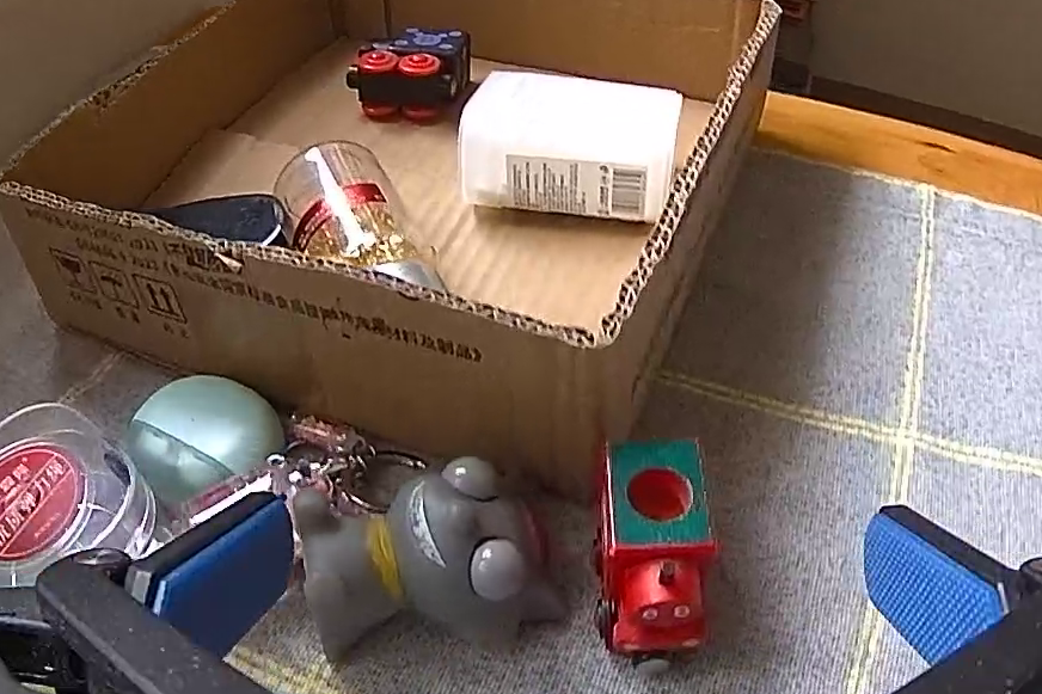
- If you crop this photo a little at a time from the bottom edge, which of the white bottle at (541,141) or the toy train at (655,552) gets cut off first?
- the toy train
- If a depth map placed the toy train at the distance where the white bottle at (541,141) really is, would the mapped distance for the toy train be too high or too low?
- too high
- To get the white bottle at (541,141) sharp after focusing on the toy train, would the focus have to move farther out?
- yes
